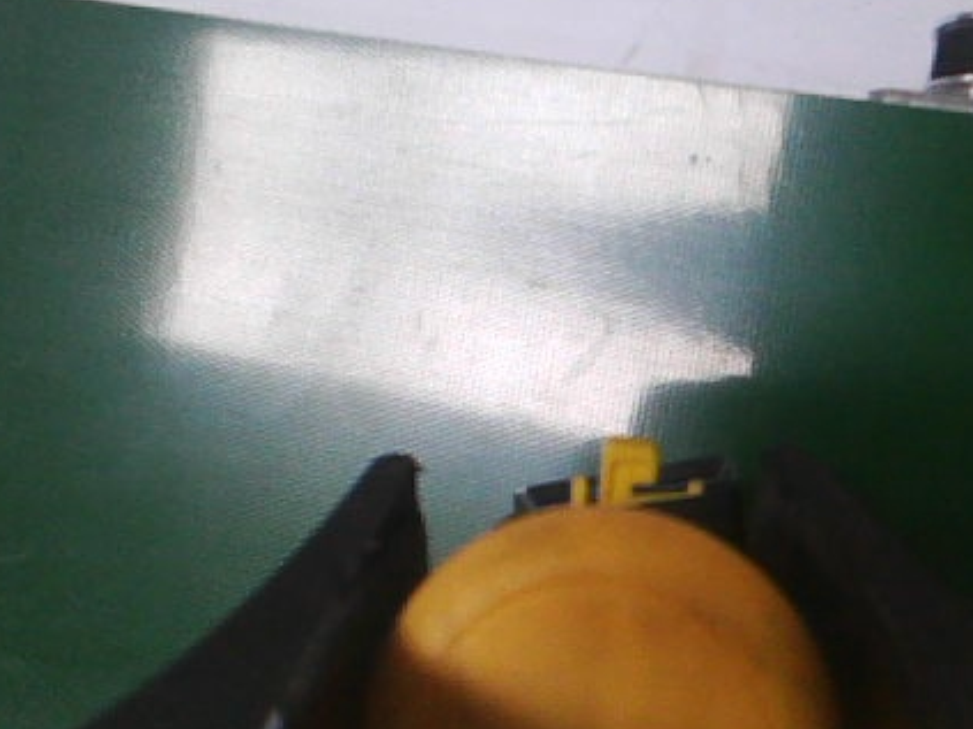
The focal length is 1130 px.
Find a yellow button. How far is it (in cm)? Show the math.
Location: (608, 661)
Opposite edges: (389, 658), (822, 658)
Apparent size = 822 - 389 = 433 px
True size: about 3.5 cm
Distance = focal length * true size / apparent size = 1130 * 3.5 / 433 = 9.1 cm
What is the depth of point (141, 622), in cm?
19.0
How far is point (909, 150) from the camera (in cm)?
18.3
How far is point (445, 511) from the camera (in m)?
0.185
